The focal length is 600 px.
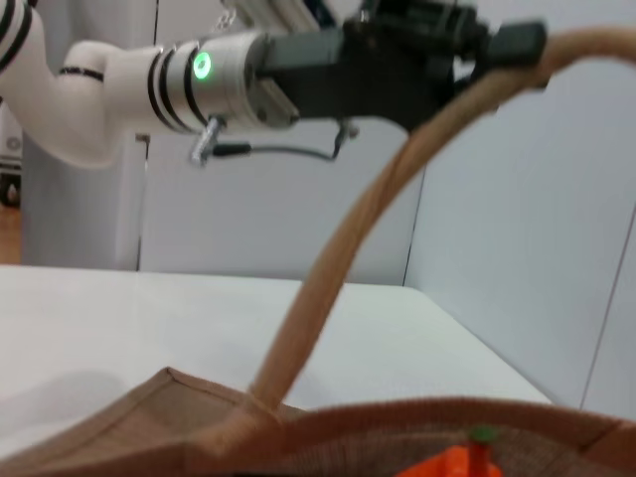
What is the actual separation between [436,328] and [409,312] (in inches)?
2.12

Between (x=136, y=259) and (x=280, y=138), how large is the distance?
0.255 meters

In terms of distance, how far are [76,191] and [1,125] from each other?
1.417 meters

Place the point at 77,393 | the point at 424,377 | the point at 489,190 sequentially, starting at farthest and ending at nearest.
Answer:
1. the point at 489,190
2. the point at 424,377
3. the point at 77,393

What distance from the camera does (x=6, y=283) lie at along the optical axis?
682mm

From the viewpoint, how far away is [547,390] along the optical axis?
0.605 meters

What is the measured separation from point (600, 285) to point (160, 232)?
536mm

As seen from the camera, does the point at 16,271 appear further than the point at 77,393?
Yes

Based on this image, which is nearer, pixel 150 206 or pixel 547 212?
pixel 547 212

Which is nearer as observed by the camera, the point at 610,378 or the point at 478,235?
the point at 610,378

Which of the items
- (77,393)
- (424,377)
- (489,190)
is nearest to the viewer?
(77,393)

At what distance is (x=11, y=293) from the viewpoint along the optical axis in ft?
2.149

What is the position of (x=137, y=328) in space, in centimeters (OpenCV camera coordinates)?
(-19.0, 9.0, 61.5)

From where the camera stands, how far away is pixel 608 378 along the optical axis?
1.762 feet

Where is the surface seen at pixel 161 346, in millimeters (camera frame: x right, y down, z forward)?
(-157, 102, 581)

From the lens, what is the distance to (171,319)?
0.648 meters

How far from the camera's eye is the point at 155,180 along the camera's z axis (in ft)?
2.598

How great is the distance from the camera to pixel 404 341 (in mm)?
684

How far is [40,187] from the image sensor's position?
1054 mm

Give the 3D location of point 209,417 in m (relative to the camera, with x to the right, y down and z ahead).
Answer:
(-0.083, 0.128, 0.433)

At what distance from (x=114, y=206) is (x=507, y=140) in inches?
19.95

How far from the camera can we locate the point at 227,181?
2.684 ft

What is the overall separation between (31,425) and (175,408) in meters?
0.099
